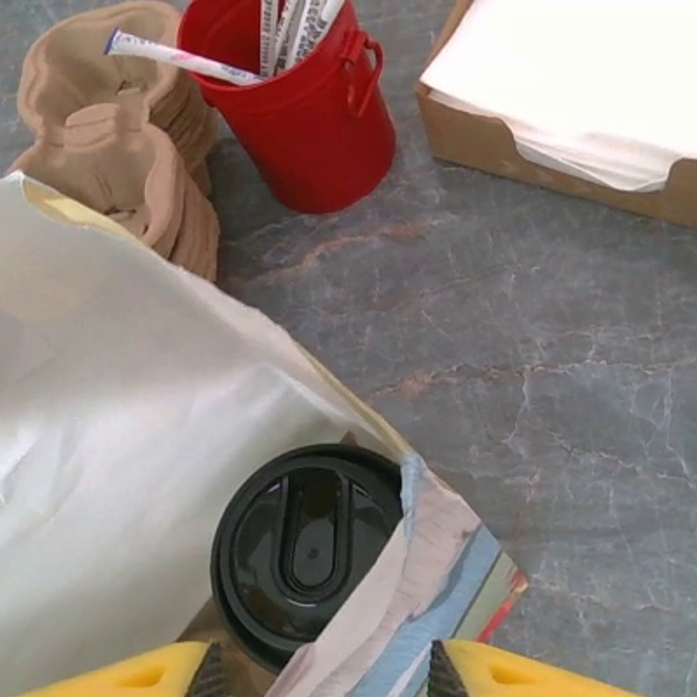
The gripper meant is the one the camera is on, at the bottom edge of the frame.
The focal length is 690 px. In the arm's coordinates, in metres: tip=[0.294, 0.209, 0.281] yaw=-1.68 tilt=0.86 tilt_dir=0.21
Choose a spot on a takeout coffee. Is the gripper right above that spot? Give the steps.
Takeout coffee: pixel (304, 551)
Going straight down, the gripper lands at: (515, 662)
Gap right in the picture ~ -0.057 m
Gap up in the picture ~ 0.038 m
Picture right, in the arm's axes = (cos(yaw), sin(yaw)) = (cos(-1.68), sin(-1.68)) = (-0.109, -0.994)
Picture up, in the arm's axes = (-sin(yaw), cos(yaw)) = (0.994, -0.109)
Move = gap right * picture right + gap up * picture up = -0.057 * (-0.109, -0.994) + 0.038 * (0.994, -0.109) = (0.044, 0.053) m
Goal = tip + move = (0.294, 0.209) + (0.044, 0.053) = (0.338, 0.262) m
Length of the move = sqrt(0.044**2 + 0.053**2) = 0.069 m
Lined up (within 0.02 m)? 0.069 >= 0.02, so no
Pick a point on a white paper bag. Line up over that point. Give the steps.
White paper bag: pixel (20, 455)
Going straight down, the gripper lands at: (515, 662)
Gap right in the picture ~ -0.131 m
Gap up in the picture ~ 0.063 m
Picture right, in the arm's axes = (cos(yaw), sin(yaw)) = (cos(-1.68), sin(-1.68)) = (-0.109, -0.994)
Picture up, in the arm's axes = (-sin(yaw), cos(yaw)) = (0.994, -0.109)
Move = gap right * picture right + gap up * picture up = -0.131 * (-0.109, -0.994) + 0.063 * (0.994, -0.109) = (0.077, 0.123) m
Goal = tip + move = (0.294, 0.209) + (0.077, 0.123) = (0.371, 0.332) m
Length of the move = sqrt(0.077**2 + 0.123**2) = 0.145 m
Lined up before moving (within 0.02 m)? 0.145 >= 0.02, so no
